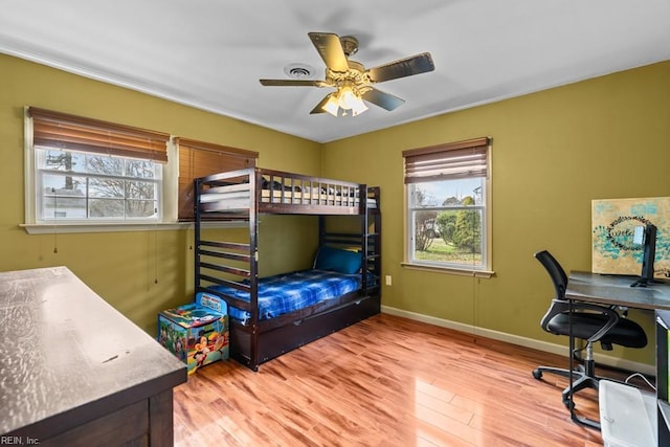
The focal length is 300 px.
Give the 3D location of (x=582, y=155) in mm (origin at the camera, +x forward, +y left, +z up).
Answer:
(2648, -2205, 606)

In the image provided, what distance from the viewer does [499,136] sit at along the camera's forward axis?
3084 mm

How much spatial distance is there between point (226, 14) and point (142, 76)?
1.25 m

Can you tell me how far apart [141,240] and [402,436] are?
2697mm

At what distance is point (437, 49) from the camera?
219cm

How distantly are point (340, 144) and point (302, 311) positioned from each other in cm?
261

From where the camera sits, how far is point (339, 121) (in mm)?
3758

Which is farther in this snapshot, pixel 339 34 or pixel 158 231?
pixel 158 231

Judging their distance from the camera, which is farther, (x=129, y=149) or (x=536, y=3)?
(x=129, y=149)

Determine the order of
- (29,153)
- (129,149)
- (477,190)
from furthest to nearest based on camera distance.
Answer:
(477,190)
(129,149)
(29,153)

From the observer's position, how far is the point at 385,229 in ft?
13.0

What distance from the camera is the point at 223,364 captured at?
2637 mm

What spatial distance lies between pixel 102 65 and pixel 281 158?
83.1 inches

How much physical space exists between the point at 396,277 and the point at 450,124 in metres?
1.97

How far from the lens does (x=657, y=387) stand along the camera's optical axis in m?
1.15

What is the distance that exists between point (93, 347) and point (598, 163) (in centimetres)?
352

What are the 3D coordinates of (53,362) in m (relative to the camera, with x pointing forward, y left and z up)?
(0.64, 0.61, -0.30)

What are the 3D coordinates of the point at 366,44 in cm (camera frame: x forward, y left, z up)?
(209, -22, 126)

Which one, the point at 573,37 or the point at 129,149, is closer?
the point at 573,37

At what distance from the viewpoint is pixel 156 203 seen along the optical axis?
2.97m

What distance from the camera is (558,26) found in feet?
6.29

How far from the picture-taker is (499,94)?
2967 millimetres

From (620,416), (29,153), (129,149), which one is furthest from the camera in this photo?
(129,149)
